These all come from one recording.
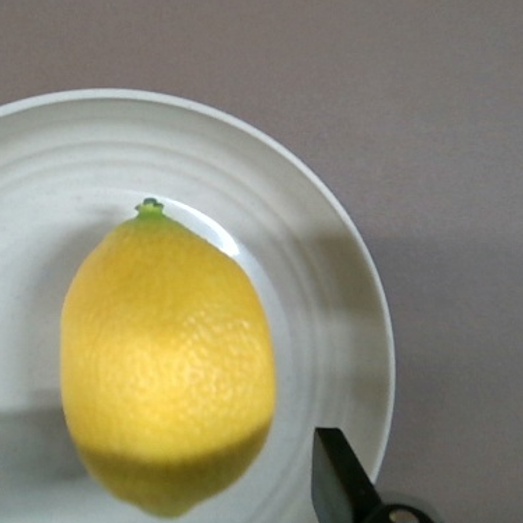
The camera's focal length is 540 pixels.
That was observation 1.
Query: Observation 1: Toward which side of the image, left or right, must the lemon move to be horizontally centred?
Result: right
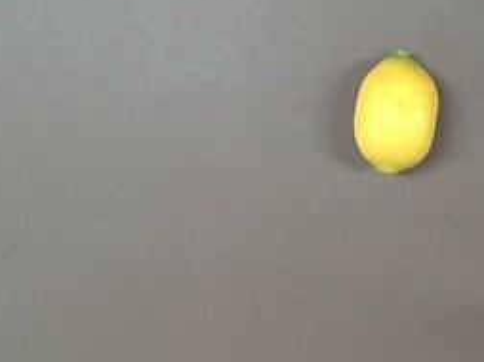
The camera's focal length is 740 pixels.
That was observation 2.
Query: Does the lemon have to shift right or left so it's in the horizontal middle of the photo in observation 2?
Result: left
